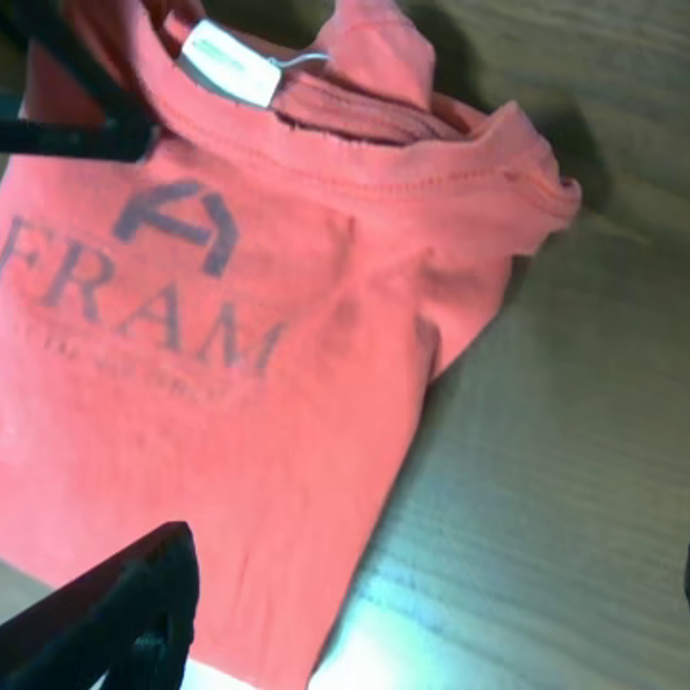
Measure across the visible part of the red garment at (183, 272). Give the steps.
Real span ≈ 18.8 cm
Endpoints: (6, 171), (419, 407)
Span in pixels = √((419 − 6)² + (407 − 171)²) = 476 px
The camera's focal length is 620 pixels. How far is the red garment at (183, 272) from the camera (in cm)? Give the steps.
Distance from the camera = focal length × real span ÷ span in pixels = 620 × 18.8 ÷ 476 = 24.5 cm
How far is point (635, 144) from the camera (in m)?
0.254
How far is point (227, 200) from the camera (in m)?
0.229
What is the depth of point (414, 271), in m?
0.221
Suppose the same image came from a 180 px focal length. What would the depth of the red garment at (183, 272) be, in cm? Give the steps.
Distance from the camera = focal length × real span ÷ span in pixels = 180 × 18.8 ÷ 476 = 7.1 cm
